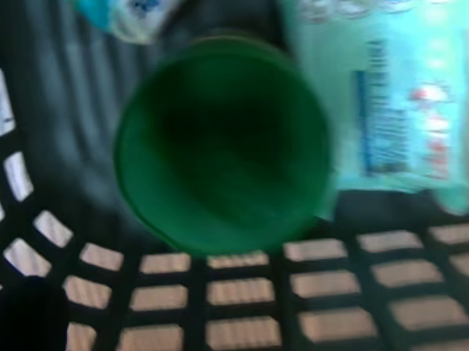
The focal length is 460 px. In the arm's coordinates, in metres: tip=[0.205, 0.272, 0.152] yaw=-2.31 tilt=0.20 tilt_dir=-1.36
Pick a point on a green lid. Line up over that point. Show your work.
Green lid: pixel (224, 144)
Where the gripper would land: (250, 214)
Offset right in the image ≈ -0.007 m
Offset up in the image ≈ 0.019 m
Image right, in the arm's axes = (cos(yaw), sin(yaw)) = (cos(-2.31), sin(-2.31)) = (-0.674, -0.739)
Image up, in the arm's axes = (-sin(yaw), cos(yaw)) = (0.739, -0.674)
Move = offset right · image right + offset up · image up = -0.007 · (-0.674, -0.739) + 0.019 · (0.739, -0.674) = (0.019, -0.008) m
New position = tip + move = (0.205, 0.272) + (0.019, -0.008) = (0.224, 0.264) m
Distance to move = √(0.019² + (-0.008)²) = 0.021 m
Lined up already (within 0.02 m)? 0.021 ≥ 0.02, so no
